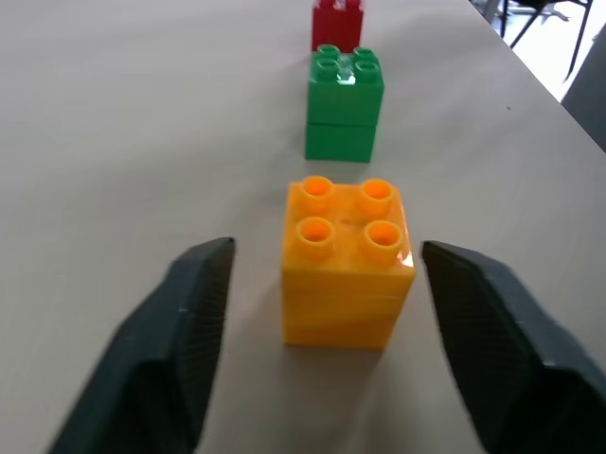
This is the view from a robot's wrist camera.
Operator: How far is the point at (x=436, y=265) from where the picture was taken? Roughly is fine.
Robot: about 10 cm
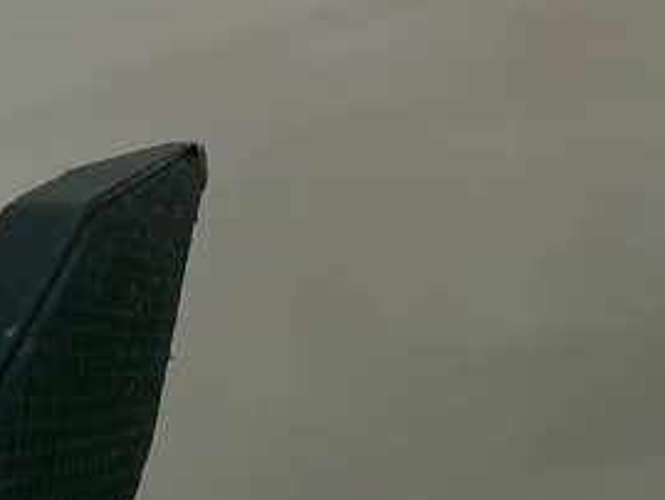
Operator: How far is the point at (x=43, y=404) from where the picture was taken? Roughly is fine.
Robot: about 7 cm
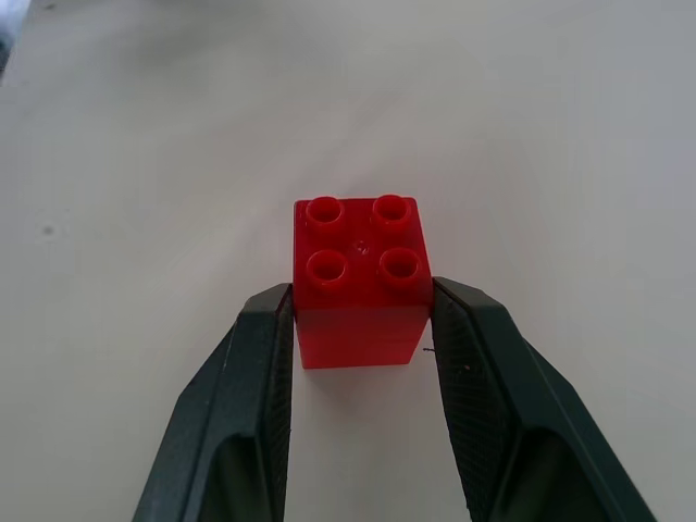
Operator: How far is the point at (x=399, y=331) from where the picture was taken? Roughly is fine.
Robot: about 10 cm
